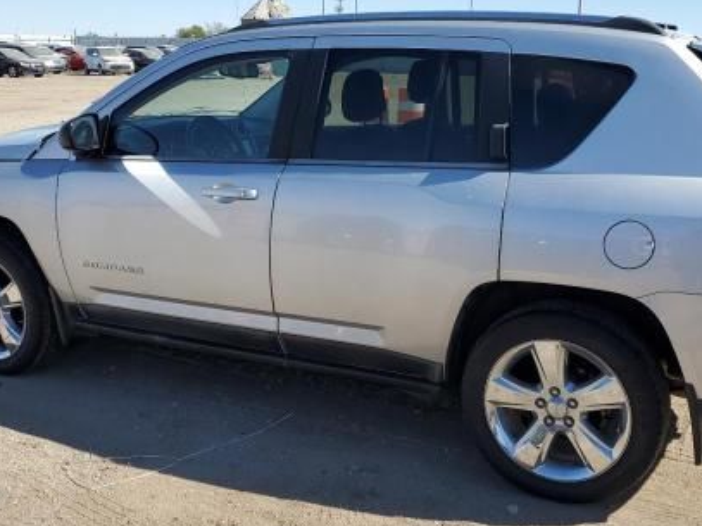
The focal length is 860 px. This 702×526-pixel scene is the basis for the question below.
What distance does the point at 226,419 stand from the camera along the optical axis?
4256 millimetres

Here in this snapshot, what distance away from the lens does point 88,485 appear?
3.69 metres

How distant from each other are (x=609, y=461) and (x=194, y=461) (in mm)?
1790

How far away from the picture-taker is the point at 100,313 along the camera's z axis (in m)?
4.46

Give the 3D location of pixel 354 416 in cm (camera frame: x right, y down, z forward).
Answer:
(2, 76, 427)

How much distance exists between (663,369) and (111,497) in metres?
2.26

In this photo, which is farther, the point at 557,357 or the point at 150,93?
the point at 150,93

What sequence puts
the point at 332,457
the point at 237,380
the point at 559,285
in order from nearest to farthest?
1. the point at 559,285
2. the point at 332,457
3. the point at 237,380

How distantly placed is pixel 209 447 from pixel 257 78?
1.74 metres

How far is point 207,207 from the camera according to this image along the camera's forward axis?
3.94 m

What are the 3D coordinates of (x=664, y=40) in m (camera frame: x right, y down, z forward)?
(1.20, -0.85, 3.20)

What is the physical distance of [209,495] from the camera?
3596mm

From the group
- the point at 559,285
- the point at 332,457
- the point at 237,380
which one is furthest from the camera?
the point at 237,380

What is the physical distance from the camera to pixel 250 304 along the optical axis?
3.95 m

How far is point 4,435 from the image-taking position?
4151 mm

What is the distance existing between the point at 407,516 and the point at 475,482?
1.27ft

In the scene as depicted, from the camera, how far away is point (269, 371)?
4.81 metres

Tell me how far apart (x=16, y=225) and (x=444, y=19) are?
2458 mm

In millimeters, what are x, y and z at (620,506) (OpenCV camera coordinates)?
(1084, 980, 3433)

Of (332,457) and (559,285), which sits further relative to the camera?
(332,457)

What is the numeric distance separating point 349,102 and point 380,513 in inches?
68.4

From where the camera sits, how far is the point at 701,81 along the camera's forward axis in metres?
3.09

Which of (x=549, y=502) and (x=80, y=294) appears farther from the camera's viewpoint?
(x=80, y=294)
